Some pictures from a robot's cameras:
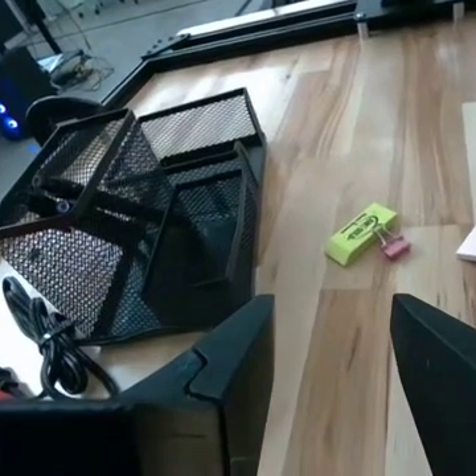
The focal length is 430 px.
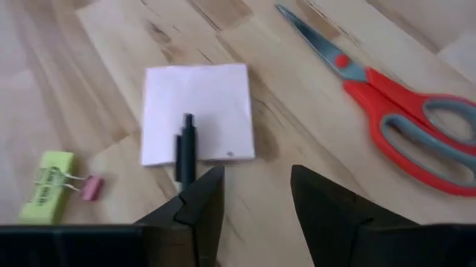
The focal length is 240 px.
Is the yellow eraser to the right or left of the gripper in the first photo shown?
Right.
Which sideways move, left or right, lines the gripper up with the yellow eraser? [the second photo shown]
Left.
